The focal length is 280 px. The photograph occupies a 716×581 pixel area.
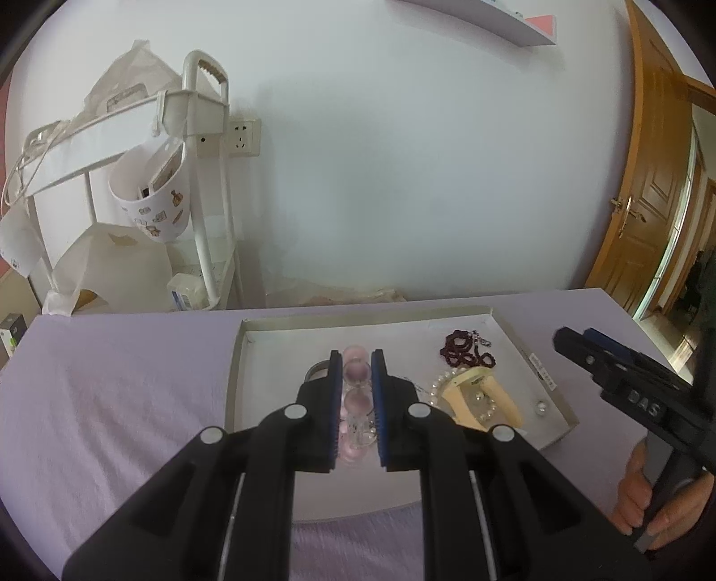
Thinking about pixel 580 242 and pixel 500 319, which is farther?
pixel 580 242

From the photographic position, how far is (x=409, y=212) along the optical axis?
657 mm

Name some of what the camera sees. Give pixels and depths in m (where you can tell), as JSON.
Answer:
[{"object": "lilac tablecloth", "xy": [112, 393]}, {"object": "white trolley", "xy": [197, 187], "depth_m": 0.290}, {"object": "wooden door", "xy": [649, 187]}, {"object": "pink bead bracelet", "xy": [355, 402]}, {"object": "white tray", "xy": [552, 393], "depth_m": 0.212}]

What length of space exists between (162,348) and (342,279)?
1.746 ft

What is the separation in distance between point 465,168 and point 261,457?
72.5 centimetres

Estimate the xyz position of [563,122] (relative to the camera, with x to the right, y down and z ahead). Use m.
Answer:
(0.650, -0.530, 0.548)

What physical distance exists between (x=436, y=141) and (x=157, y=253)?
670 mm

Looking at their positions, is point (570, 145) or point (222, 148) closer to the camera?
point (222, 148)

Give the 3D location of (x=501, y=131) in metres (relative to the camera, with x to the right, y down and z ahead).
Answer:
(0.382, -0.421, 0.559)

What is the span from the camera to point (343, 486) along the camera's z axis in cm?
16.1

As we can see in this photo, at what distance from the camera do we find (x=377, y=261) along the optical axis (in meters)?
0.720

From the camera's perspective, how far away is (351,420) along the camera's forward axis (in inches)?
4.34

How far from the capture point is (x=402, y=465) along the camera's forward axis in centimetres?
6.3

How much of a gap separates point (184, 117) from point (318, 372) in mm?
324

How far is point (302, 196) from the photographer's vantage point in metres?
0.586

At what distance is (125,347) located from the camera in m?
0.228

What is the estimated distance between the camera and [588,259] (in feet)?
3.013

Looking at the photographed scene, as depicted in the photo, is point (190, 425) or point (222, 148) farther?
point (222, 148)
